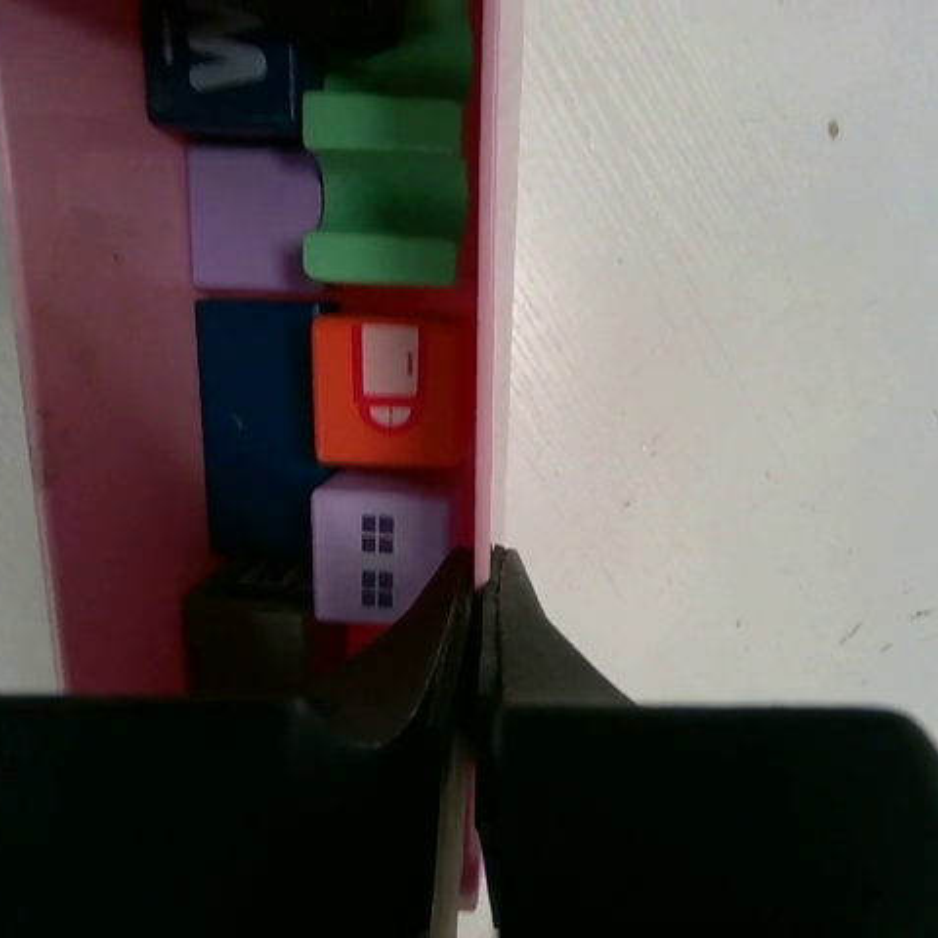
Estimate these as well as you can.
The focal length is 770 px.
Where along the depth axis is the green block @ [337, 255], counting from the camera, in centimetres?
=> The range from the camera to the green block @ [337, 255] is 14.7 cm.
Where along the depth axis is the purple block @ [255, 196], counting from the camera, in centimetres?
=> The range from the camera to the purple block @ [255, 196] is 15.6 cm.
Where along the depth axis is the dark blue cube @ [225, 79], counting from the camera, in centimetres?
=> The range from the camera to the dark blue cube @ [225, 79] is 14.0 cm.
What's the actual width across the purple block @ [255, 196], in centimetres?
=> The purple block @ [255, 196] has a width of 2.7 cm.
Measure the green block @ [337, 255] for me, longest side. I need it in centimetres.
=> Measured along its longest side, the green block @ [337, 255] is about 2.9 cm.
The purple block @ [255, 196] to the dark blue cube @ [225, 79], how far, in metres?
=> The segment joining the purple block @ [255, 196] and the dark blue cube @ [225, 79] has a length of 0.023 m.
